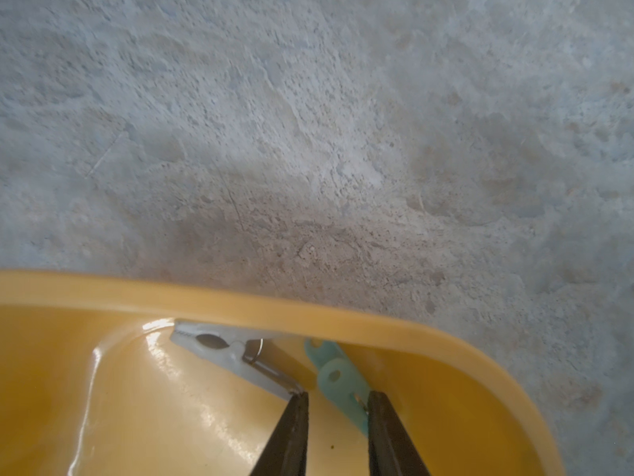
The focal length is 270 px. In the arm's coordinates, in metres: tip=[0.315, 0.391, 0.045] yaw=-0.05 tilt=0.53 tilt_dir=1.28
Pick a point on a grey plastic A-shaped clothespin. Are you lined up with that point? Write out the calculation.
Grey plastic A-shaped clothespin: at (226, 345)
Spot straight below the gripper: (335, 387)
Gap right in the image ≈ -0.042 m
Gap up in the image ≈ 0.017 m
Image right, in the arm's axes = (cos(yaw), sin(yaw)) = (cos(-0.05), sin(-0.05)) = (0.999, -0.050)
Image up, in the arm's axes = (-sin(yaw), cos(yaw)) = (0.050, 0.999)
Move = gap right × image right + gap up × image up = -0.042 × (0.999, -0.050) + 0.017 × (0.050, 0.999) = (-0.041, 0.019) m
New position = tip + move = (0.315, 0.391) + (-0.041, 0.019) = (0.274, 0.410) m
Length of the move = √((-0.041)² + 0.019²) = 0.045 m
Lined up (within 0.02 m)? 0.045 ≥ 0.02, so no
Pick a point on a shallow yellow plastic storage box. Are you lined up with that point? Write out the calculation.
Shallow yellow plastic storage box: at (91, 398)
Spot straight below the gripper: (335, 387)
Gap right in the image ≈ -0.093 m
Gap up in the image ≈ -0.003 m
Image right, in the arm's axes = (cos(yaw), sin(yaw)) = (cos(-0.05), sin(-0.05)) = (0.999, -0.050)
Image up, in the arm's axes = (-sin(yaw), cos(yaw)) = (0.050, 0.999)
Move = gap right × image right + gap up × image up = -0.093 × (0.999, -0.050) + (-0.003) × (0.050, 0.999) = (-0.093, 0.002) m
New position = tip + move = (0.315, 0.391) + (-0.093, 0.002) = (0.222, 0.393) m
Length of the move = √((-0.093)² + 0.002²) = 0.093 m
Lined up (within 0.02 m)? 0.093 ≥ 0.02, so no
